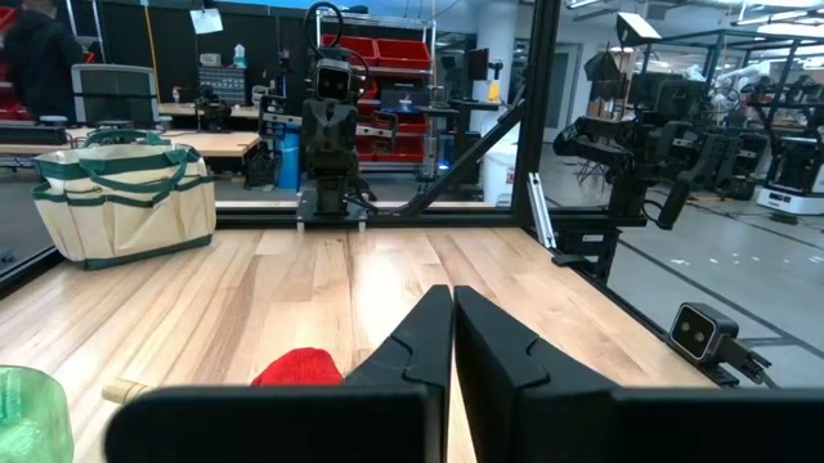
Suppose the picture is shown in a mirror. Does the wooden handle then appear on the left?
no

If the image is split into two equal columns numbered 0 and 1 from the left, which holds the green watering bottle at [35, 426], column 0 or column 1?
column 0

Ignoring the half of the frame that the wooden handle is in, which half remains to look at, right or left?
right

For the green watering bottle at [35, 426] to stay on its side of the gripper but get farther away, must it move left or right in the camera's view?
left

